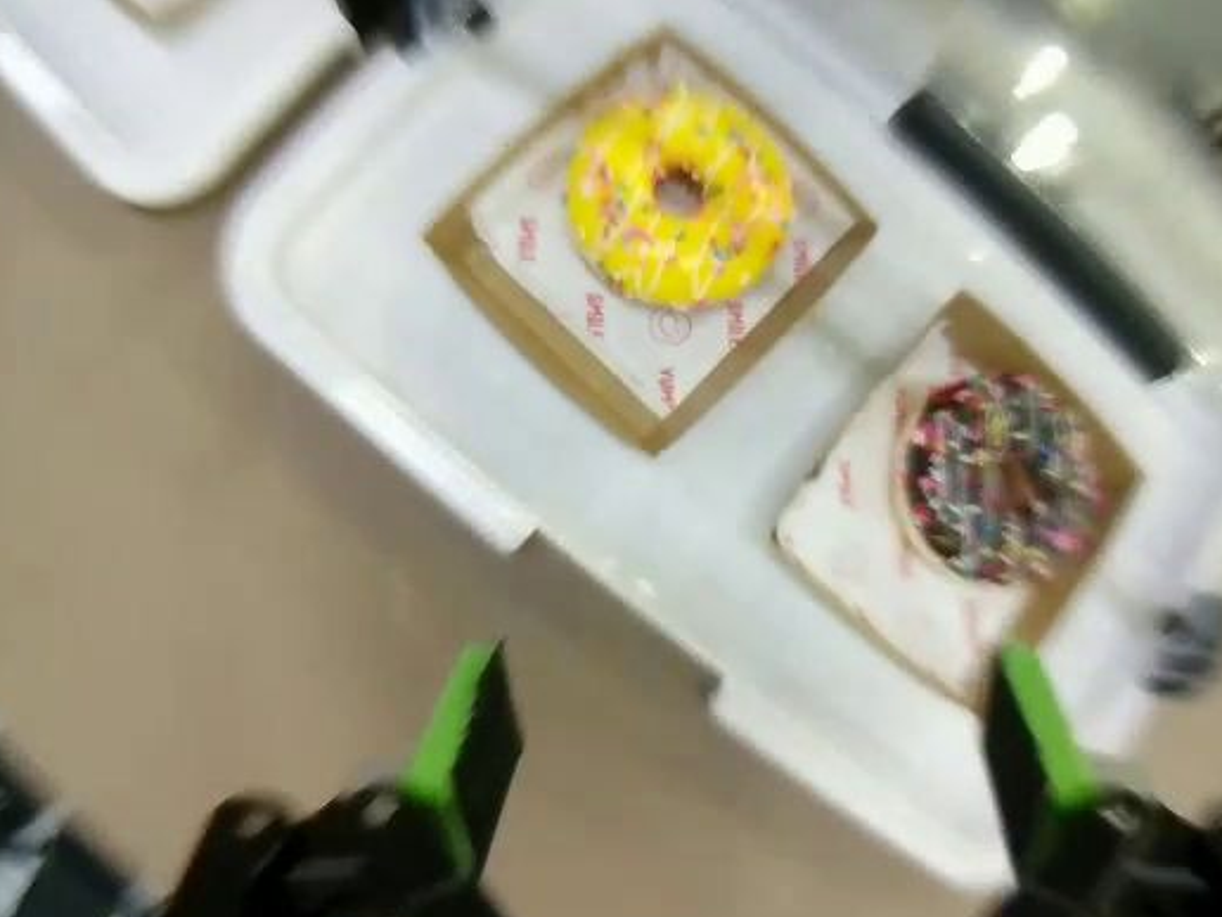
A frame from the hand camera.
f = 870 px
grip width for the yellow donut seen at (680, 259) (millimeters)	89
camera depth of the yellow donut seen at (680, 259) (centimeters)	33.3
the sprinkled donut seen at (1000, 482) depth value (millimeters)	348
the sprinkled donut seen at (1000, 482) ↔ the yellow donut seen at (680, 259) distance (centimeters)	16.1
